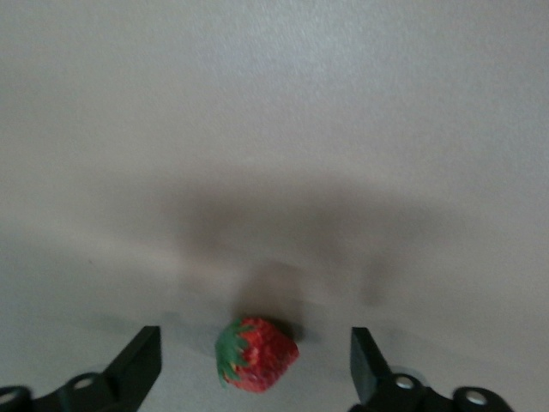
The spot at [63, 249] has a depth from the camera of 6.2 inches.
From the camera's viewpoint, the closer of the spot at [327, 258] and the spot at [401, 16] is the spot at [401, 16].
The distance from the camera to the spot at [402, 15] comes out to 5.0 inches.
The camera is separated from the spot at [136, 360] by 5.0 inches.
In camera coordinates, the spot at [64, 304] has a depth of 6.5 inches.
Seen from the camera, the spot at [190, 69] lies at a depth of 5.3 inches.
